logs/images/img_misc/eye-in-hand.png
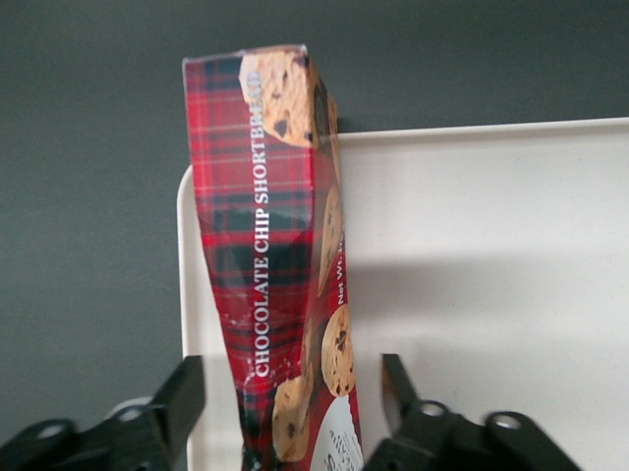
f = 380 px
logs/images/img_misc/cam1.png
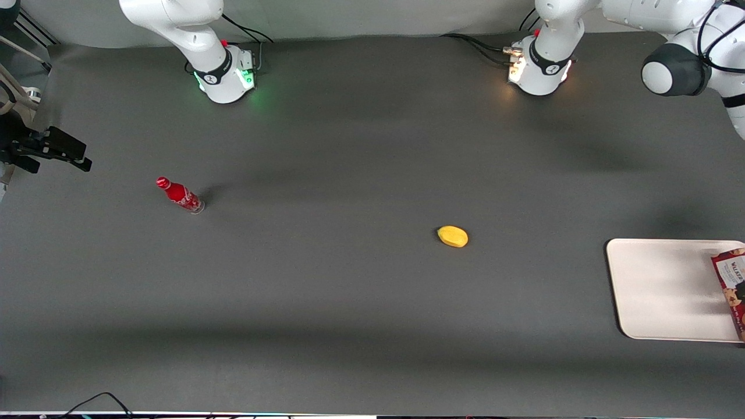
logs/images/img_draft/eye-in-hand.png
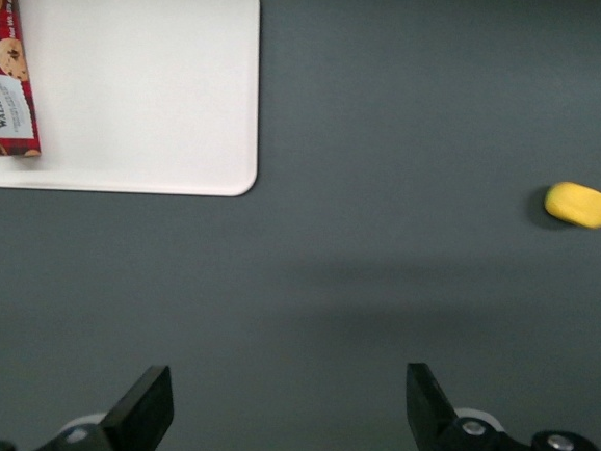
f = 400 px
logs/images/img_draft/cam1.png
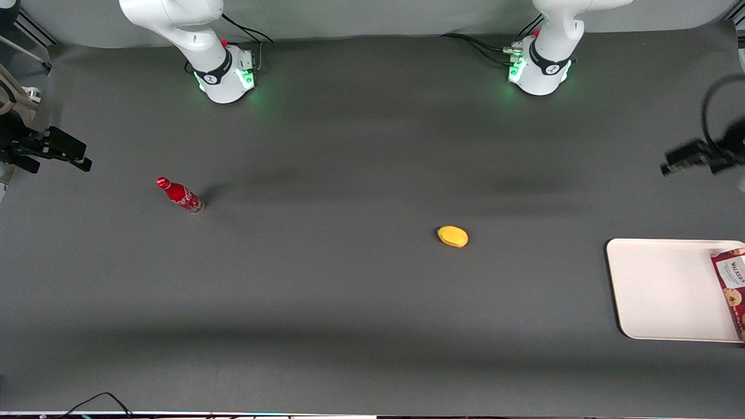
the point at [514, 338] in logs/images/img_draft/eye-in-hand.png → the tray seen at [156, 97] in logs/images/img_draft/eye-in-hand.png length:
61 centimetres.
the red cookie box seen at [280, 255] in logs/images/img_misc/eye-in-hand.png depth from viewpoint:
12 centimetres.
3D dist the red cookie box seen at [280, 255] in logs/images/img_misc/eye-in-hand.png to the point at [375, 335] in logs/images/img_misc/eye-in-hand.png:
12 centimetres.
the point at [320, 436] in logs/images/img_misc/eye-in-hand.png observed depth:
14 centimetres.
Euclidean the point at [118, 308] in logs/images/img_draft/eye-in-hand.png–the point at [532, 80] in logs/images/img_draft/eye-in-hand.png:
65 centimetres.
